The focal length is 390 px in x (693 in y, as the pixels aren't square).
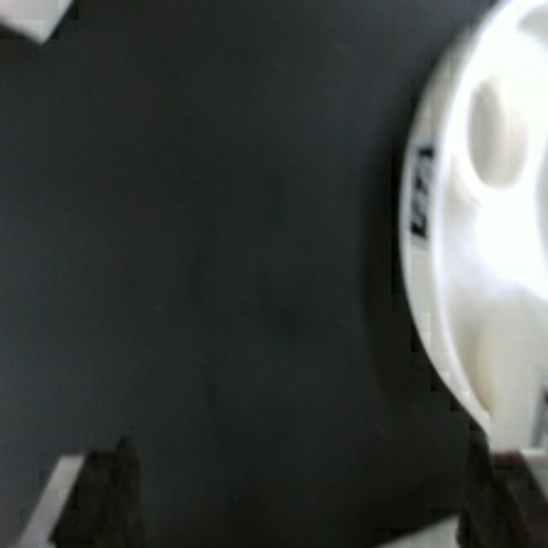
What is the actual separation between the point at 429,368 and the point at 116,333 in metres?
0.143

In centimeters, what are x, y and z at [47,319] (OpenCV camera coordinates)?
(-10.3, 1.2, 17.3)

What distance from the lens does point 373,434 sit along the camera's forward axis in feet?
0.591

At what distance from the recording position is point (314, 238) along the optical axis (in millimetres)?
173

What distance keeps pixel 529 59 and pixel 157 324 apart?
0.170 m

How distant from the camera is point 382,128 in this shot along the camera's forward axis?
17.0 cm

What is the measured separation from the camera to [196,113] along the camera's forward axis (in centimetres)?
16.8

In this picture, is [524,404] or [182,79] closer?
[524,404]

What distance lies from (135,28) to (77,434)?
106 millimetres

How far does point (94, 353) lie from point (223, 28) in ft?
0.327

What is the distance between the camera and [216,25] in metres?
0.165

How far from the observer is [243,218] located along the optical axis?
0.563 ft

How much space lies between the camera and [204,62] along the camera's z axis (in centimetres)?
16.6

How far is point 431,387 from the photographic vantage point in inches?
7.06

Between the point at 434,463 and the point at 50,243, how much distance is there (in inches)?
7.21

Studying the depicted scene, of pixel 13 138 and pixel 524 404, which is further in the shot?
pixel 13 138

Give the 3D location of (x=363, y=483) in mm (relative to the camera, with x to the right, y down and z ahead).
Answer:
(40, 56, 182)

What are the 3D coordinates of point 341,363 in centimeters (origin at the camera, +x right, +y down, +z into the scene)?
(2.9, 2.4, 17.7)

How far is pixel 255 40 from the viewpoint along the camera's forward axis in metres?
0.166

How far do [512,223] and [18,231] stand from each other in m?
0.215

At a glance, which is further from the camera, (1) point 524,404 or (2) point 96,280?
(2) point 96,280
